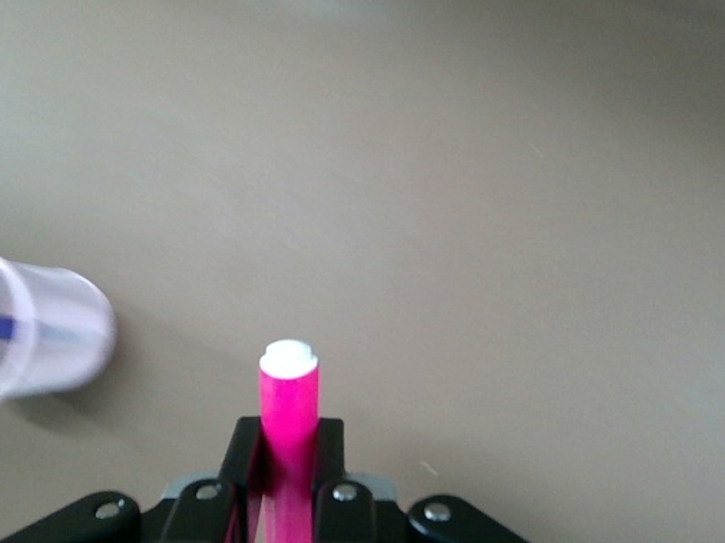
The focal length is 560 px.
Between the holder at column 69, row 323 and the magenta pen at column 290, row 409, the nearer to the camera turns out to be the magenta pen.
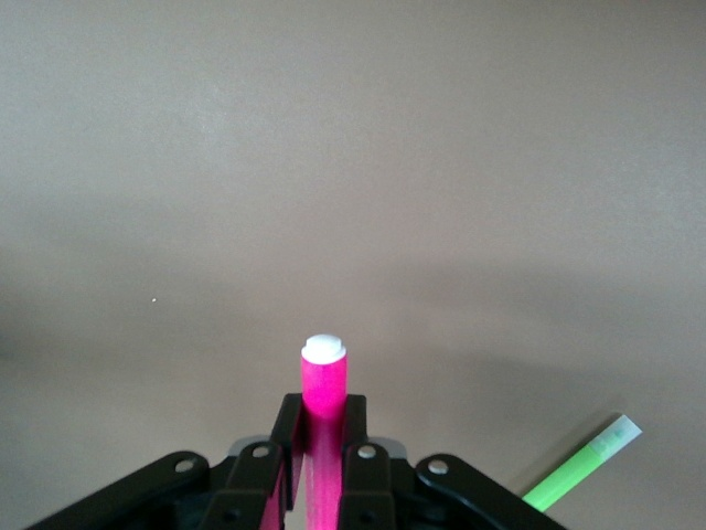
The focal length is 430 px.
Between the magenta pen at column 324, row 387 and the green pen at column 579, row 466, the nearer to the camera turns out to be the magenta pen.
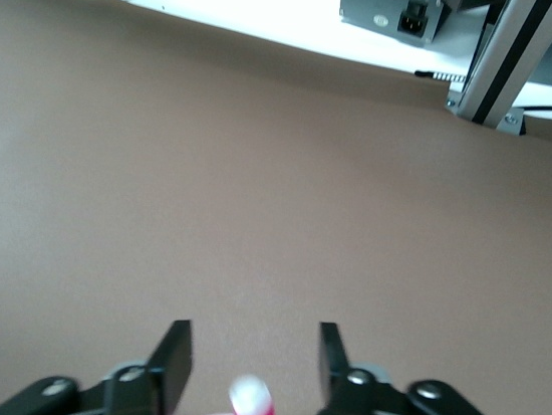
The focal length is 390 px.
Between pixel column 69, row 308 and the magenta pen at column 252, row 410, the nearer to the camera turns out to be the magenta pen at column 252, row 410.
